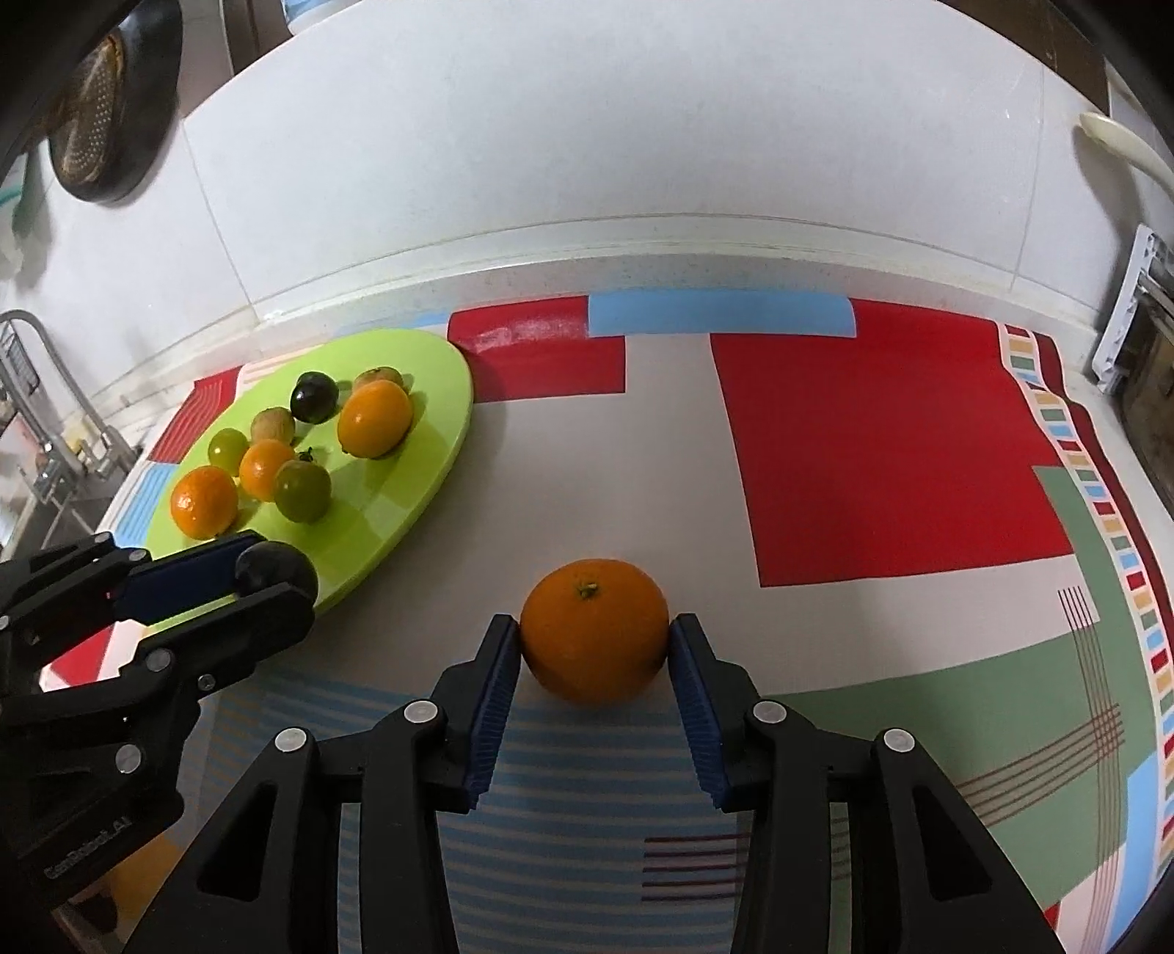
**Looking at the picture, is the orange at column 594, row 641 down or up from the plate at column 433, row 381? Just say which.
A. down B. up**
A

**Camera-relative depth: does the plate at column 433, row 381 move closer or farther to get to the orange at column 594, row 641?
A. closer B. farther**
A

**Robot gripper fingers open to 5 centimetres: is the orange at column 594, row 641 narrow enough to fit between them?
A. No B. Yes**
B

